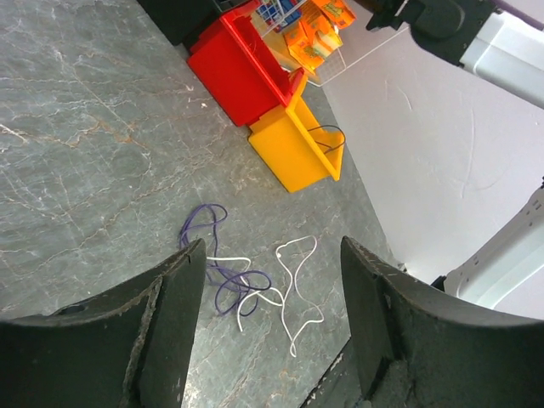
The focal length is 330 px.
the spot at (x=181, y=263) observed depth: 11.2 cm
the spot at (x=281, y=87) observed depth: 47.0 cm
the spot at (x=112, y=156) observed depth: 27.0 cm
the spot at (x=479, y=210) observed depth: 73.6 cm
